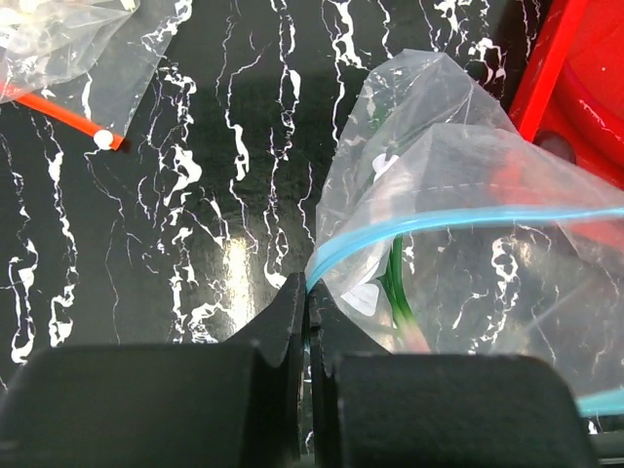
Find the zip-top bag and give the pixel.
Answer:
(458, 157)

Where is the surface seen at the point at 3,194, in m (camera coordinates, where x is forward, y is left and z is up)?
(0.359, 0.296, 0.041)

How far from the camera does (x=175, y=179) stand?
1.181 feet

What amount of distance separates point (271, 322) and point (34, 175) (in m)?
0.372

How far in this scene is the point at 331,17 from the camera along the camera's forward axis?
353 mm

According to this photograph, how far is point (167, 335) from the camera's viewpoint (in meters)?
0.368

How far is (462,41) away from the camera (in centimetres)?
35.5

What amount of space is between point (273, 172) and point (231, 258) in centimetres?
9.2

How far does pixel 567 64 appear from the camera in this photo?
1.120 feet

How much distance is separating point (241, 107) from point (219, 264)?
150 millimetres

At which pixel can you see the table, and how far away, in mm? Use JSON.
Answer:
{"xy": [196, 195], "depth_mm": 361}

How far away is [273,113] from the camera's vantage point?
35.8cm

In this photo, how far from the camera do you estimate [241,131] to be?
1.175 feet

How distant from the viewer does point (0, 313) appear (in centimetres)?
36.5

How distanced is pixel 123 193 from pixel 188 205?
6.3 centimetres

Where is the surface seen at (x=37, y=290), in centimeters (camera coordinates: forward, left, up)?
(36.4, 26.7, -5.1)

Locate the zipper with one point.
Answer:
(468, 222)
